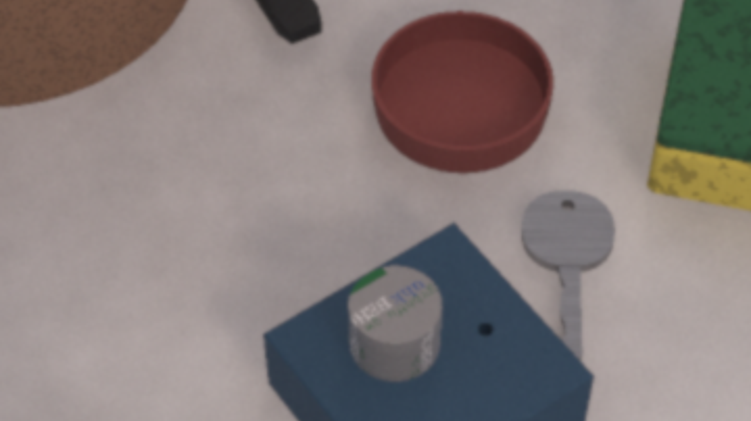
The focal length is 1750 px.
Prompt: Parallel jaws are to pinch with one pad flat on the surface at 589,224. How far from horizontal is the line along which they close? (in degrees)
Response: 90

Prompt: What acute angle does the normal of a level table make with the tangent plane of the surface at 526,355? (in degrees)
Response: 90

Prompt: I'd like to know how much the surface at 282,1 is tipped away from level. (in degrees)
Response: 1

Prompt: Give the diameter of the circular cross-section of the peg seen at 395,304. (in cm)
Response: 2.3

